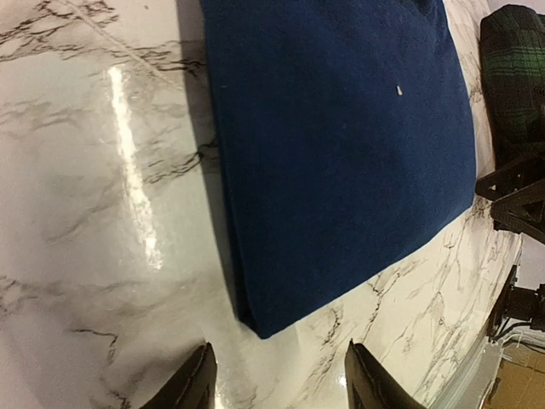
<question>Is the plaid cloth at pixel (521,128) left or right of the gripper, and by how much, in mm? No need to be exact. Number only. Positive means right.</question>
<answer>297</answer>
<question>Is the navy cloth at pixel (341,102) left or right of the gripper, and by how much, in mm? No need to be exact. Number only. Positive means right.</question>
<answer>26</answer>
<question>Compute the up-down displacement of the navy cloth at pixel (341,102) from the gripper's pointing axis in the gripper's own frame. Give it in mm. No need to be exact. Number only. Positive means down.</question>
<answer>-81</answer>
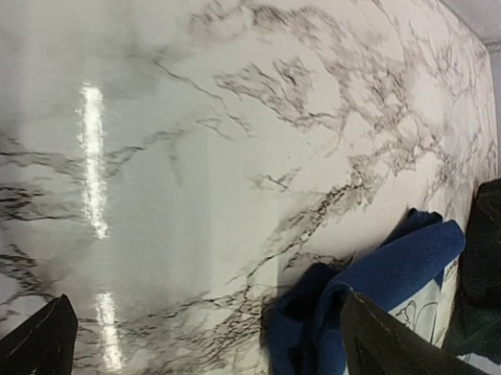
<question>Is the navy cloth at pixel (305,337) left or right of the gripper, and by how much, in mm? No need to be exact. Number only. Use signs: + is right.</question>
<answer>56</answer>
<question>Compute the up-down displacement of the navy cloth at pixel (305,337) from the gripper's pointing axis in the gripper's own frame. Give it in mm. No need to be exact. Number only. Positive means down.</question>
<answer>75</answer>
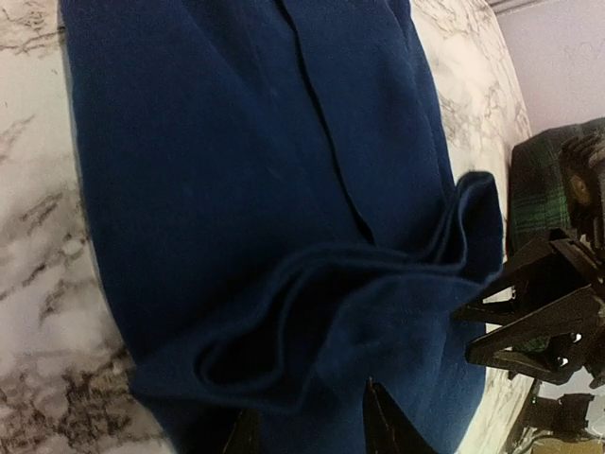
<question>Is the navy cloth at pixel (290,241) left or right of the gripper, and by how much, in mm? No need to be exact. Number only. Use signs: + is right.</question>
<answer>-7</answer>
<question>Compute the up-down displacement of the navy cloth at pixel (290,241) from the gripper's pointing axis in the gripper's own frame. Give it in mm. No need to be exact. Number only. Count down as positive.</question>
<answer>-37</answer>
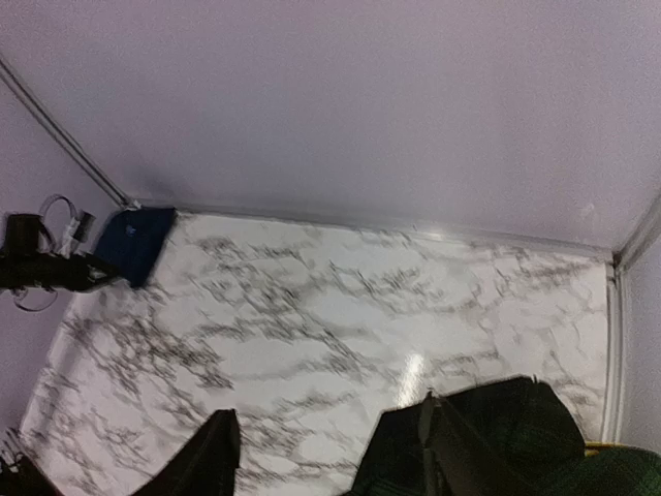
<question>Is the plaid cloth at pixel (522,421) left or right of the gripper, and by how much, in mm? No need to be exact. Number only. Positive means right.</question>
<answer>202</answer>
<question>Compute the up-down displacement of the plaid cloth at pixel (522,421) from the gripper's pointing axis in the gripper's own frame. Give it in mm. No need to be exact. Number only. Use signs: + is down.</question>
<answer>199</answer>
